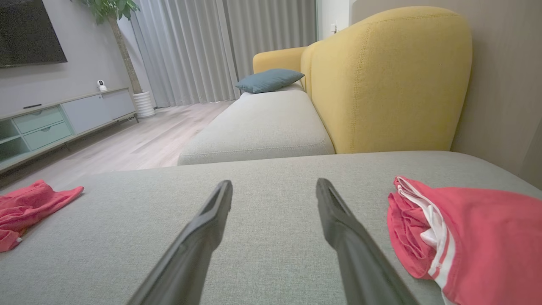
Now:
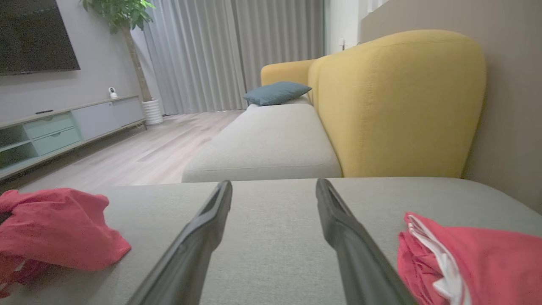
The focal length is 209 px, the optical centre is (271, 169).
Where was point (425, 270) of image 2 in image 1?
[413, 223]
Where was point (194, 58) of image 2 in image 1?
[184, 47]
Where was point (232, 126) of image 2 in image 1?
[226, 112]
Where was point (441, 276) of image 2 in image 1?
[428, 227]
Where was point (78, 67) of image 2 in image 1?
[64, 60]
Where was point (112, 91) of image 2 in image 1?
[101, 84]
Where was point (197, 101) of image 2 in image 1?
[188, 92]
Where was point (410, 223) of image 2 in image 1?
[399, 185]
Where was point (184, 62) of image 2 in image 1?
[174, 52]
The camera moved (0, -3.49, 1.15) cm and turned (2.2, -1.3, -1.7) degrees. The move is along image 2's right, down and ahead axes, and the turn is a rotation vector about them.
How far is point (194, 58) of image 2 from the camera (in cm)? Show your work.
In image 1: (184, 47)
Lens distortion: small
Corrected for the turn = (184, 47) rotated by (-2.2, 1.3, 1.7) degrees = (195, 56)
Disparity in y = 56 − 58 = -2 px, too small to triangulate
Depth by eye ≈ 355.9 cm
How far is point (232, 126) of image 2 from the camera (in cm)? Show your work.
In image 1: (226, 112)
Lens distortion: small
Corrected for the turn = (226, 112) rotated by (-2.2, 1.3, 1.7) degrees = (233, 120)
Disparity in y = 120 − 126 = -6 px, too small to triangulate
Depth by eye ≈ 114.6 cm
